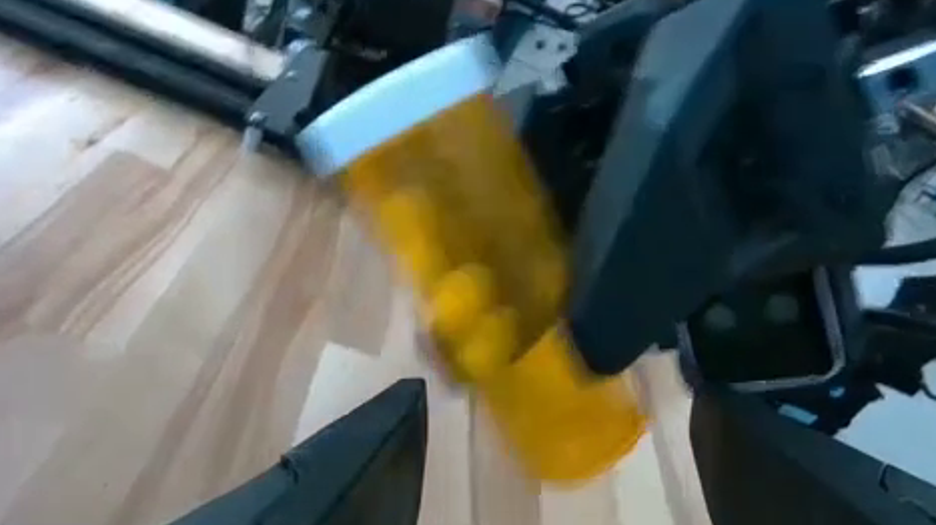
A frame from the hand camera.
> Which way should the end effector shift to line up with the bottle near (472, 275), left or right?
The bottle near (472, 275)? left.
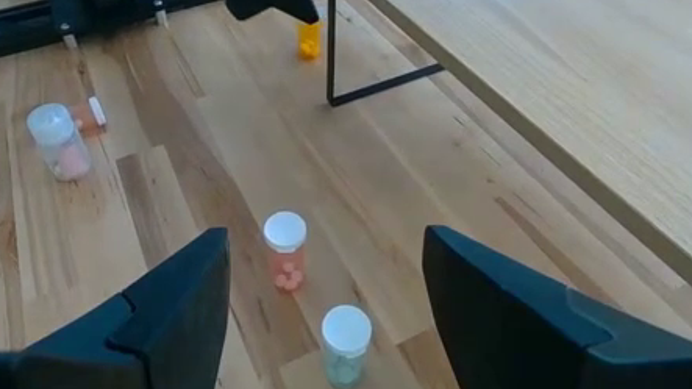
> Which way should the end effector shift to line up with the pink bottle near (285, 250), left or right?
The pink bottle near (285, 250)? left.
